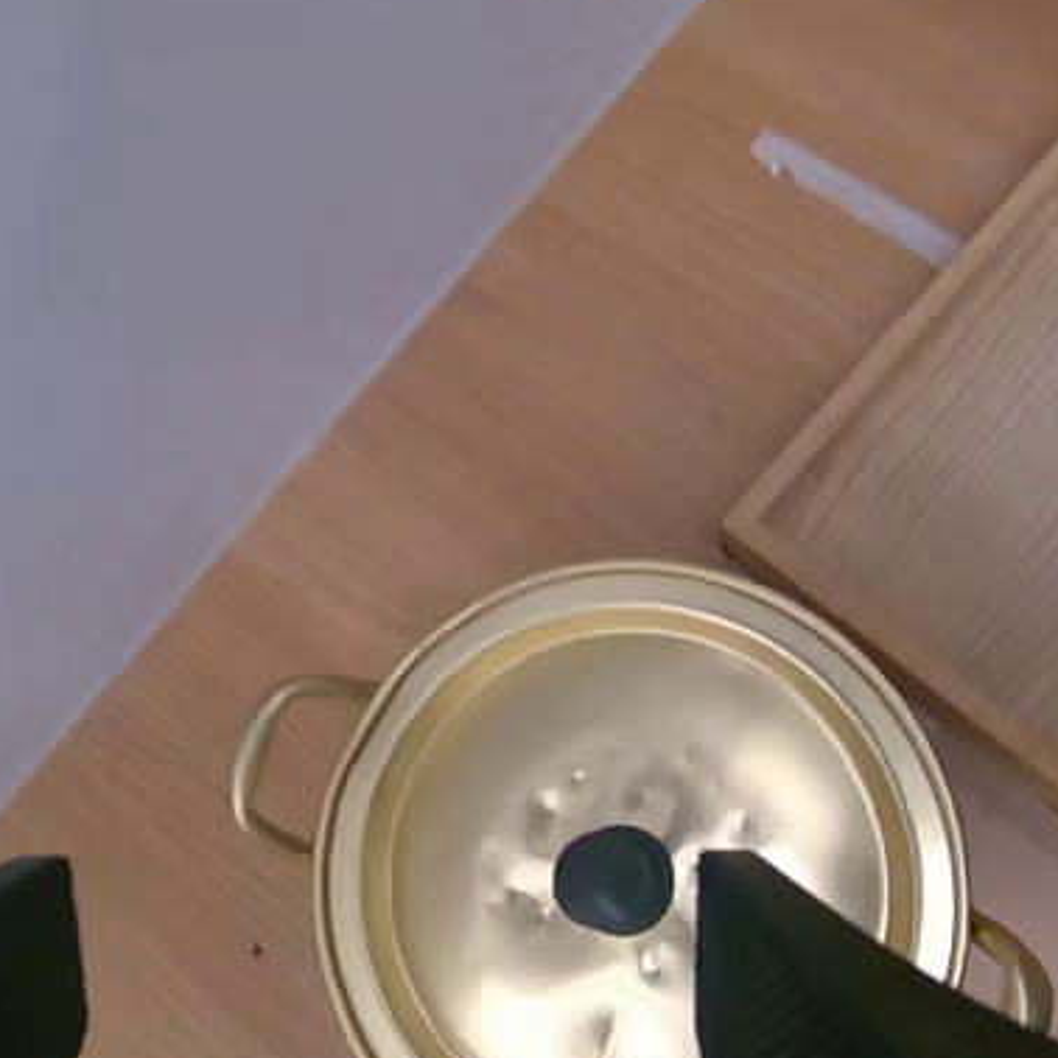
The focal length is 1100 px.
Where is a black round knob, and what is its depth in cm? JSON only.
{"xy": [614, 874], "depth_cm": 25.8}
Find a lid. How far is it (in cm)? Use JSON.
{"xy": [614, 720], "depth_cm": 29.4}
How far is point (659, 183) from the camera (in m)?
0.409
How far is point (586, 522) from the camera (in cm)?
38.7
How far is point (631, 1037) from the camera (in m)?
0.275
